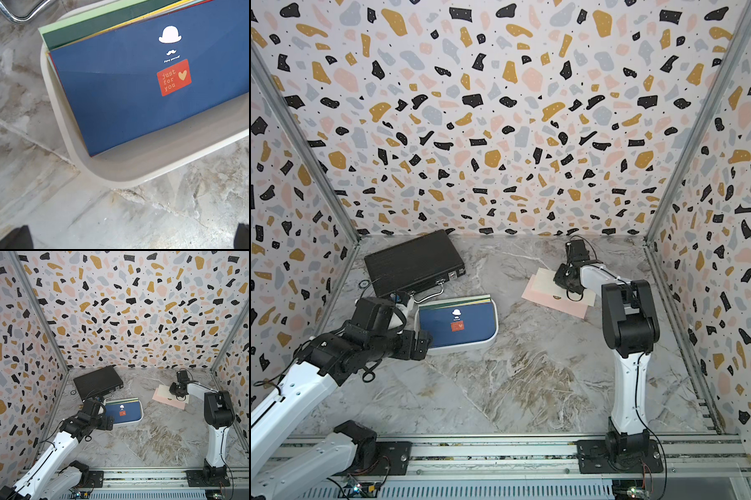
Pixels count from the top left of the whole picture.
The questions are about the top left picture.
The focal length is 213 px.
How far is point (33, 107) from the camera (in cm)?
24.7
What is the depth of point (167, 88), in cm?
22.7
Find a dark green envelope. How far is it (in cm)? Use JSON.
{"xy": [129, 13], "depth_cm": 20.3}
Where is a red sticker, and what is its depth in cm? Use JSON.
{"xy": [174, 77], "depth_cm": 22.5}
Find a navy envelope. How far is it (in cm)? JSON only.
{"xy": [129, 103], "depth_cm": 21.8}
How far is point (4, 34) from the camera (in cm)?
25.6
